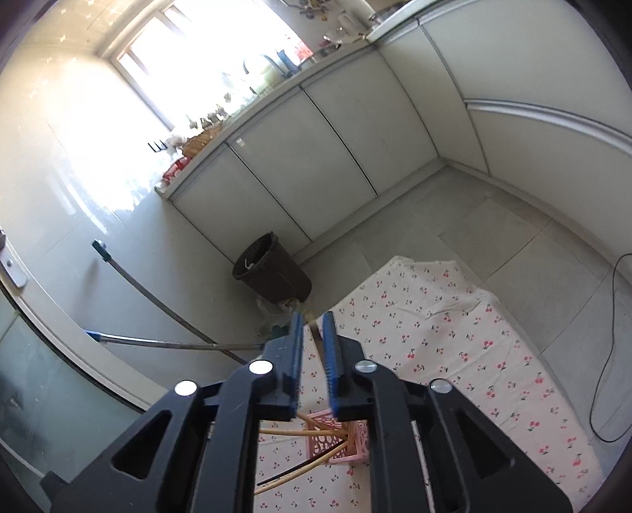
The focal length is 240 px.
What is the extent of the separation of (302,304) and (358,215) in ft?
1.699

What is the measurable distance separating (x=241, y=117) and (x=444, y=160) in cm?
101.7

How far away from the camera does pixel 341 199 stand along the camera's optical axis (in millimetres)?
1138

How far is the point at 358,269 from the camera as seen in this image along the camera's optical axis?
1.024 m

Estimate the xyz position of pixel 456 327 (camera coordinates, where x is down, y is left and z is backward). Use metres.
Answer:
(0.109, -0.236, -0.337)

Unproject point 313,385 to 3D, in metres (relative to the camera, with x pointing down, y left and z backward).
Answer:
(0.242, -0.003, -0.429)

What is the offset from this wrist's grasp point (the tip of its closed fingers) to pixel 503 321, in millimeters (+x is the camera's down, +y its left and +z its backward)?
(58, -299, -157)

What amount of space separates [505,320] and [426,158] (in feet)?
3.344

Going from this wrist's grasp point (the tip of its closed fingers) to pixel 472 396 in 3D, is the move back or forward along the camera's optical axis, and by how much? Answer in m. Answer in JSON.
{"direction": "forward", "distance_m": 0.116}

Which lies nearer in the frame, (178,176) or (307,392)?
(307,392)

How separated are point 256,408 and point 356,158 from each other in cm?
111.8

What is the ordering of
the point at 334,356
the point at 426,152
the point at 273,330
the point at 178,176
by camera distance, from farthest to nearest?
1. the point at 426,152
2. the point at 178,176
3. the point at 273,330
4. the point at 334,356

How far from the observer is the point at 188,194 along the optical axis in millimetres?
1026

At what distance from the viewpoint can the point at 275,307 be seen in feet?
3.463

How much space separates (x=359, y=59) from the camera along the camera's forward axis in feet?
2.533

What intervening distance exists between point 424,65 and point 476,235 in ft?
2.145

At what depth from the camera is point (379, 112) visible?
917mm

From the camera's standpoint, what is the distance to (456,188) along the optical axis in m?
0.947

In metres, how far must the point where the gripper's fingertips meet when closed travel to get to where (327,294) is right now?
0.923

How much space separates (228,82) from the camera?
47.76 inches

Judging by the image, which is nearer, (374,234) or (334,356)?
(334,356)

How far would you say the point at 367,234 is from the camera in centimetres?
115.8

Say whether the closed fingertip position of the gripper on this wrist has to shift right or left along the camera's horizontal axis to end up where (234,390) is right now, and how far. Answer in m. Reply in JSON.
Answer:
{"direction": "left", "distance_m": 0.025}

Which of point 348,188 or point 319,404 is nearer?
point 319,404

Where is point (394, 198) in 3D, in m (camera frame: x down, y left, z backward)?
(-0.319, -0.423, -1.171)

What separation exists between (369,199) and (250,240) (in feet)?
2.053

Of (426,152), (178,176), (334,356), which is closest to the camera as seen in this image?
(334,356)
